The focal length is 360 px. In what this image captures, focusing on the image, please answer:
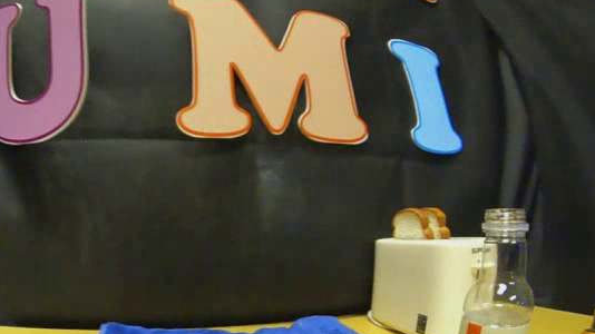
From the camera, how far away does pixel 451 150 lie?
0.727 metres

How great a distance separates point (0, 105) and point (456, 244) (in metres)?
0.708

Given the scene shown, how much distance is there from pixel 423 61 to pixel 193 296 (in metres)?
0.736

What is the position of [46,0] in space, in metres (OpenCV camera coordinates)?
(-0.335, -0.323, 0.399)

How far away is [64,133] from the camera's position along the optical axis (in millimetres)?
458

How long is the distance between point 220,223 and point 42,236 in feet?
0.937

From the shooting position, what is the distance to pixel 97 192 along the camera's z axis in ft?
1.543

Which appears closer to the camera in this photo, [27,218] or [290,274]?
[27,218]

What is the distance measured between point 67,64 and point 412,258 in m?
0.580

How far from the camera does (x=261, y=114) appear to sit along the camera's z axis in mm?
563

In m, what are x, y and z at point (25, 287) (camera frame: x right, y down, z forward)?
(-0.421, 0.209, 0.408)

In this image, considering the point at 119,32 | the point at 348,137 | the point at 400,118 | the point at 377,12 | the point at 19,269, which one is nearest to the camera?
the point at 19,269

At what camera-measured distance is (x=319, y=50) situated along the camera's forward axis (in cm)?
63.7

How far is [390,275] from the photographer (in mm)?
549

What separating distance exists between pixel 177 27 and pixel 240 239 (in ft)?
1.366

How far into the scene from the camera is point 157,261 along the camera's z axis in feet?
1.628

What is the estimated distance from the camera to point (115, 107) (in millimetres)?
489

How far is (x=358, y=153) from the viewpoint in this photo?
0.632m

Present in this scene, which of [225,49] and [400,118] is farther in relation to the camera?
[400,118]

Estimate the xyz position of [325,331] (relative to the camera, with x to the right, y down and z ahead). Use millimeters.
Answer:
(52, 235, 425)

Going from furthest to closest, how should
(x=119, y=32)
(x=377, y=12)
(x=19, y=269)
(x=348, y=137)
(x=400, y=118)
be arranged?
(x=377, y=12), (x=400, y=118), (x=348, y=137), (x=119, y=32), (x=19, y=269)

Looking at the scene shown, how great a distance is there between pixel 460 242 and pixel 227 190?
13.94 inches

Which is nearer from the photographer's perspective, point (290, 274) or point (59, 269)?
point (59, 269)
